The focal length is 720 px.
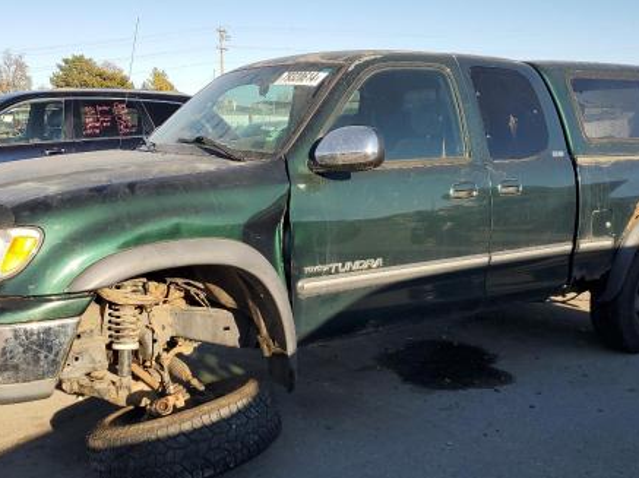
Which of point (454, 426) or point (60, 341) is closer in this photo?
point (60, 341)

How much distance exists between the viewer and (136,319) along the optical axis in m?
3.01

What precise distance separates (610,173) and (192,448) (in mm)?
3237

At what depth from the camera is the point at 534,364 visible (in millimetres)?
4934

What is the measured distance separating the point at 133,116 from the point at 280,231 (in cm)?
494

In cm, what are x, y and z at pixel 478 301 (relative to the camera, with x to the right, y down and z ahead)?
(94, 37, 425)

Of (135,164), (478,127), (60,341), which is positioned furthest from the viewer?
(478,127)

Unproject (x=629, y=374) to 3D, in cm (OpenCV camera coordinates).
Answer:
(205, 90, 473)

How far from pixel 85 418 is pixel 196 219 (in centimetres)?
162

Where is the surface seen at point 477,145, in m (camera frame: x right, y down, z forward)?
(0.90, -0.53, 4.13)

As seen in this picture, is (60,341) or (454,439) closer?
(60,341)

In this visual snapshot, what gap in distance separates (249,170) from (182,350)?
89 centimetres

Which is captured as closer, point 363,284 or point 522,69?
point 363,284

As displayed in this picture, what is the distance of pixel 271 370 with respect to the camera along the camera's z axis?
11.3ft

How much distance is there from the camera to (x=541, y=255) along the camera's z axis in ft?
14.5

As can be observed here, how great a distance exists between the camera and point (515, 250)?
4.28 metres

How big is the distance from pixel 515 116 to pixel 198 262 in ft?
7.72

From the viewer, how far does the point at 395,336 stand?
5503 millimetres

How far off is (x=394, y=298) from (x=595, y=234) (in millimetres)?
1682

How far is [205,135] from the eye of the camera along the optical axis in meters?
4.03

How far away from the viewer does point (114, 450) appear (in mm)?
2994

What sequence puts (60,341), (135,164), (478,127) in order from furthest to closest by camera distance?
1. (478,127)
2. (135,164)
3. (60,341)

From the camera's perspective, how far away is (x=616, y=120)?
4995mm
